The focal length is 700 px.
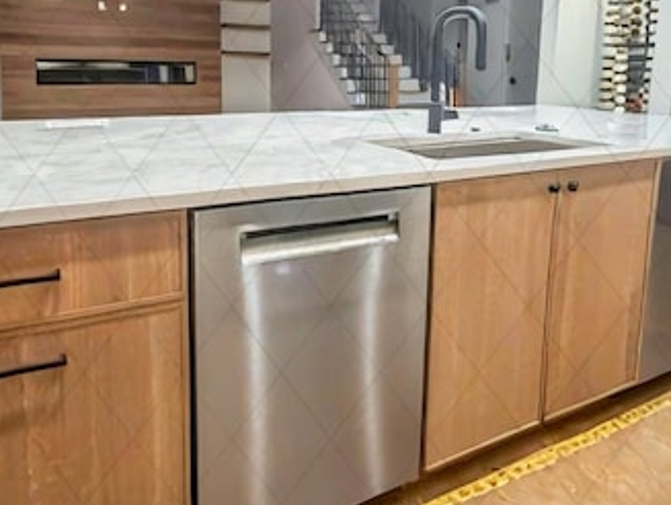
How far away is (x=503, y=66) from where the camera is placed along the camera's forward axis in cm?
948

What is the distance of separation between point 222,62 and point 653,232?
24.3 ft

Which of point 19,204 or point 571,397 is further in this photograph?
point 571,397

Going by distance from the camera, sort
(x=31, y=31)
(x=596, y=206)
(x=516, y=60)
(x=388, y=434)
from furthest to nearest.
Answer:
(x=516, y=60), (x=31, y=31), (x=596, y=206), (x=388, y=434)

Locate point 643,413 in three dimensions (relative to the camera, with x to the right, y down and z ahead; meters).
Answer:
(0.96, 0.50, 2.22)

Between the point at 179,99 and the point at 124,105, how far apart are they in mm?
648

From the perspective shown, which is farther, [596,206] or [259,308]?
[596,206]

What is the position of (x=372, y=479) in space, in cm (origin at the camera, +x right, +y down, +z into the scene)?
(8, 52, 162)

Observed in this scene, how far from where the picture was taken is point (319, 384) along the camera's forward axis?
57.6 inches

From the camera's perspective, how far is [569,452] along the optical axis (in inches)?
78.9

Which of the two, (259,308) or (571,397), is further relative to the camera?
(571,397)

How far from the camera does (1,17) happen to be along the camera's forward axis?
7280mm

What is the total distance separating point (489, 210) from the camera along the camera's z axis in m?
1.66

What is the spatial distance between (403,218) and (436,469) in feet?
2.15

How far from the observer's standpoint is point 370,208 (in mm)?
1457

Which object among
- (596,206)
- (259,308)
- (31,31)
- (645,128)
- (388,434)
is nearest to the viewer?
(259,308)

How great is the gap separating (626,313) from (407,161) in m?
0.93

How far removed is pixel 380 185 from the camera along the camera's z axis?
1.46 m

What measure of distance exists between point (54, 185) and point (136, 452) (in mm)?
490

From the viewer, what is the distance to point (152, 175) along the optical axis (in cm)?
135

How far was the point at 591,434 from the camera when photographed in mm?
2099

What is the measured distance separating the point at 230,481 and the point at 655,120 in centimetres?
232

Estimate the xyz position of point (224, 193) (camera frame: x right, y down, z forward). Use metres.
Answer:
(-0.20, -0.10, 1.26)
